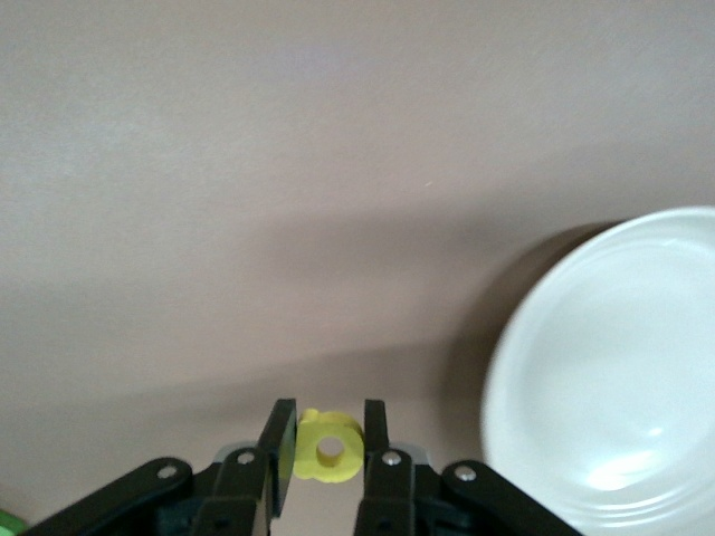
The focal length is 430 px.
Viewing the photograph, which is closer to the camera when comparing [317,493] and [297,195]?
[297,195]

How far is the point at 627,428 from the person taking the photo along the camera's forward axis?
0.25 metres

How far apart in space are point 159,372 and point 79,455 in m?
0.06

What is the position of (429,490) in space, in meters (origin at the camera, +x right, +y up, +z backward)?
(0.018, -0.057, -0.111)

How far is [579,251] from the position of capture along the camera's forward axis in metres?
0.20

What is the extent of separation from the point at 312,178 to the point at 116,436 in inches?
6.59

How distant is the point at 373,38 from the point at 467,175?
7.9 centimetres

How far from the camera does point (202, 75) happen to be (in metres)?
0.20

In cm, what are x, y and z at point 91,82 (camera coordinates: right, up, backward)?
(-12.1, 8.5, -19.3)

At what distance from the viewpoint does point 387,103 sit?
207 millimetres

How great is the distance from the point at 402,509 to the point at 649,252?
0.20 metres

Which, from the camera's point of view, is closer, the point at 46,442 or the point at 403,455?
the point at 403,455

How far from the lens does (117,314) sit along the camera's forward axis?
8.34 inches

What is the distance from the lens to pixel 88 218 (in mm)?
203

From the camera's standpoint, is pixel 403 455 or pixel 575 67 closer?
pixel 403 455

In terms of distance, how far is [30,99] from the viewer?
7.56 inches

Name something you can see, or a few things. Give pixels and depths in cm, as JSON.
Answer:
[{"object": "yellow round-bodied letter", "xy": [330, 450], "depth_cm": 15.8}]

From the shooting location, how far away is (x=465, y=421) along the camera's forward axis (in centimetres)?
24.0
